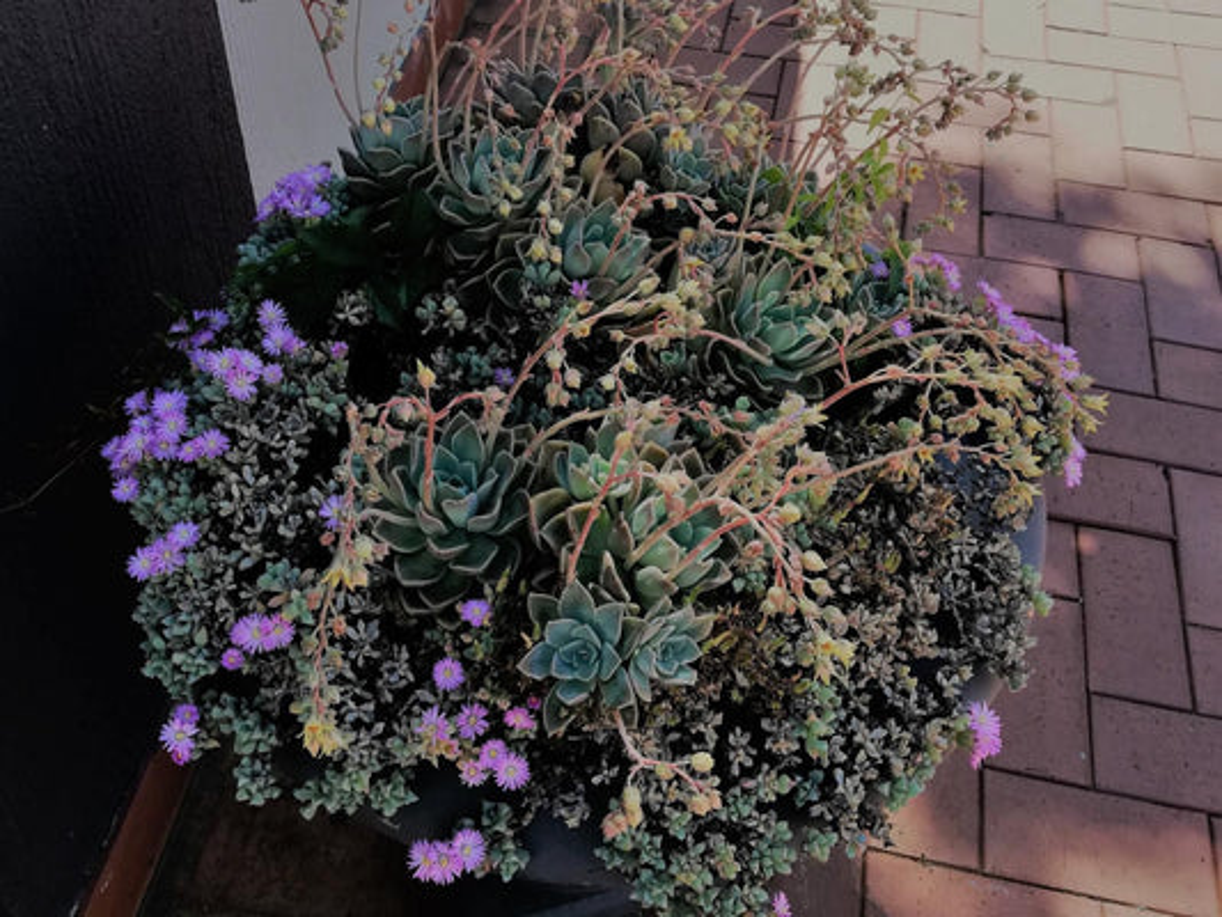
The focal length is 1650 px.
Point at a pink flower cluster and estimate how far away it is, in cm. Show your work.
Location: (448, 858)
Edge pixels: (411, 870), (484, 847)
Size in the image = √((484 - 411)² + (870 - 847)²) = 77 px
True size ≈ 5.1 cm
Distance = focal length × true size / size in the image = 1650 × 5.1 / 77 = 109.3 cm
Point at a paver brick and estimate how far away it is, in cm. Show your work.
Location: (1051, 704)
Edge pixels: (1042, 776), (1062, 601)
Size in the image = √((1062 - 1042)² + (776 - 601)²) = 176 px
True size ≈ 17.9 cm
Distance = focal length × true size / size in the image = 1650 × 17.9 / 176 = 167.8 cm
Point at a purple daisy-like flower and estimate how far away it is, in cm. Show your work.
Location: (984, 732)
Edge pixels: (977, 769), (984, 702)
Size in the image = √((984 - 977)² + (769 - 702)²) = 67 px
True size ≈ 4.8 cm
Distance = focal length × true size / size in the image = 1650 × 4.8 / 67 = 118.2 cm
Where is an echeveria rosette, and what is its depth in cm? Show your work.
Location: (631, 521)
Edge pixels: (551, 471), (727, 578)
Size in the image = √((727 - 551)² + (578 - 471)²) = 206 px
True size ≈ 14.1 cm
Distance = focal length × true size / size in the image = 1650 × 14.1 / 206 = 112.9 cm
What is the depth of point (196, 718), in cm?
112.4
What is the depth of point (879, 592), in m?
1.21
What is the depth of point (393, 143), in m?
1.31
